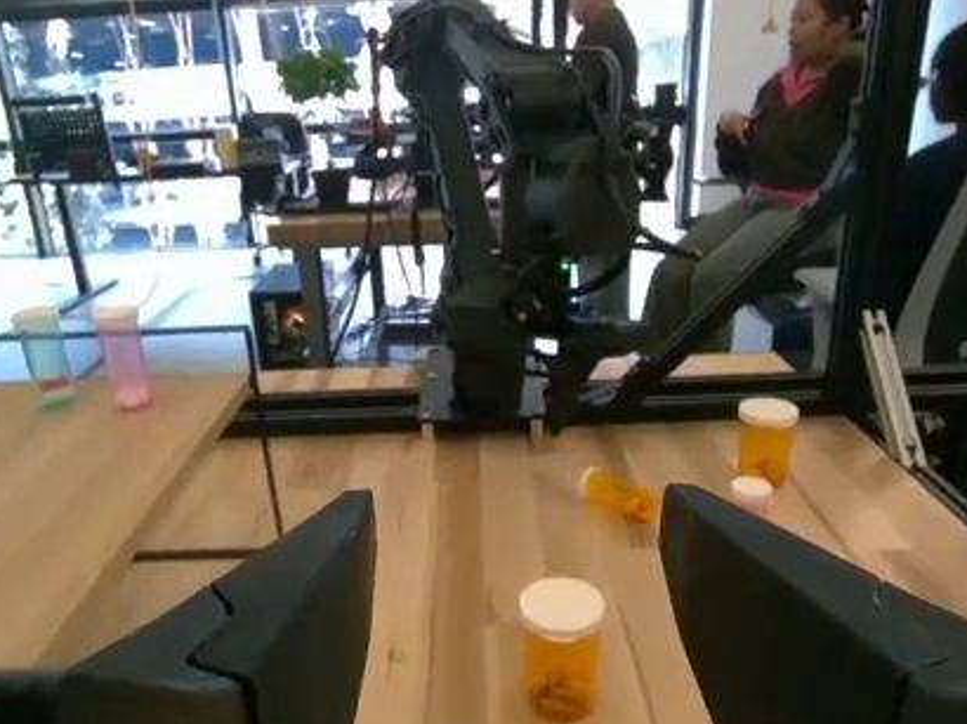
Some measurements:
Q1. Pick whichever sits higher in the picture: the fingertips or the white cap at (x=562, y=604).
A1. In the picture, the fingertips appear higher than the white cap at (x=562, y=604).

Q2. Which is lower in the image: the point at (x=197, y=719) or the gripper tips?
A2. The point at (x=197, y=719) is lower in the image.

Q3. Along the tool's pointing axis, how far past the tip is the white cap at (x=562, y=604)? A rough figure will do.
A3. About 25 centimeters.

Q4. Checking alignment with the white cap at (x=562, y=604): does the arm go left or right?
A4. Going by the photo, right.

